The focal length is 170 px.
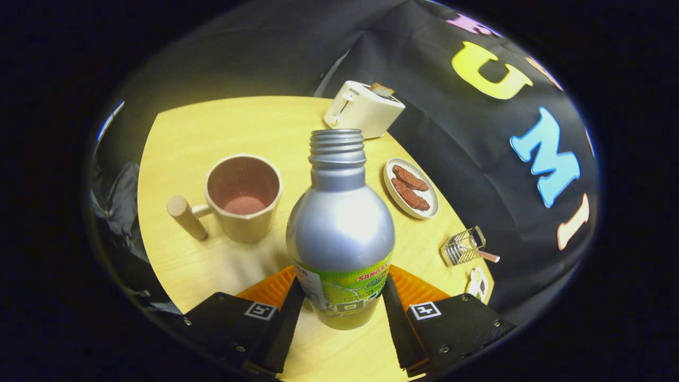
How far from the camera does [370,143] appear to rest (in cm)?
55.0

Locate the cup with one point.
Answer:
(242, 196)

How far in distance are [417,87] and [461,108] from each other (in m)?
0.22

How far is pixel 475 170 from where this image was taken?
497 millimetres

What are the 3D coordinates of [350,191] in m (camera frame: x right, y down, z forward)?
(0.003, -0.004, 0.084)

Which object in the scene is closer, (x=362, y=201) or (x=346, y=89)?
(x=362, y=201)

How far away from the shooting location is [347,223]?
7.8 cm

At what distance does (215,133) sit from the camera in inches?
12.23

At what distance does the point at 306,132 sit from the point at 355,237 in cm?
44.0

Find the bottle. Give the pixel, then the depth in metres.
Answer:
(340, 233), 0.077 metres

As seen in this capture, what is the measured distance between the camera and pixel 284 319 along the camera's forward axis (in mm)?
67

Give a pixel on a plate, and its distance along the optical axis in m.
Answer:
[410,188], 0.453 m

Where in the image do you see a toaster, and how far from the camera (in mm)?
(363, 109), 370 mm

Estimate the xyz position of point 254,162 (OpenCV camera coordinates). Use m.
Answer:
(-0.113, -0.052, 0.193)

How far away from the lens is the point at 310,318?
179 mm

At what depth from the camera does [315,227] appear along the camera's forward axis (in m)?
0.08

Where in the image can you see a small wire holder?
[464, 247]

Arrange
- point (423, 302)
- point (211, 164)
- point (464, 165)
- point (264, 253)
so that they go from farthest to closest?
point (464, 165)
point (211, 164)
point (264, 253)
point (423, 302)

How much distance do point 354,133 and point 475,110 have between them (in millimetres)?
661

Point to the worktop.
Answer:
[180, 159]

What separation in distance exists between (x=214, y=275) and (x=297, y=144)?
36.2 centimetres

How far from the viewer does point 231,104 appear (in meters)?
0.40

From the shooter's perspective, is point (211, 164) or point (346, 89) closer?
point (211, 164)
